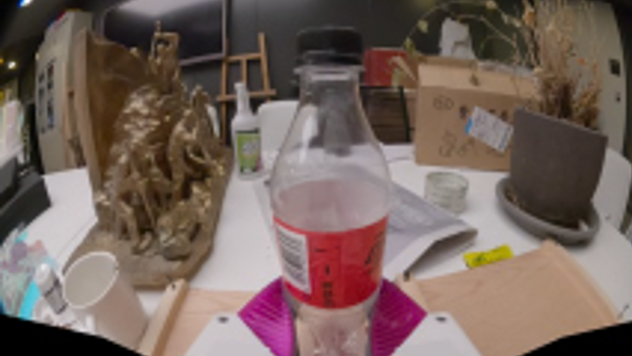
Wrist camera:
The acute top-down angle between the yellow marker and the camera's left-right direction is 6°.
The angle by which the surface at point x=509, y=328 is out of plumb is 90°.
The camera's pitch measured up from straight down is 68°.
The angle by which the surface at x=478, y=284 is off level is 1°.
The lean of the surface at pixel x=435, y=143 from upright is 0°.
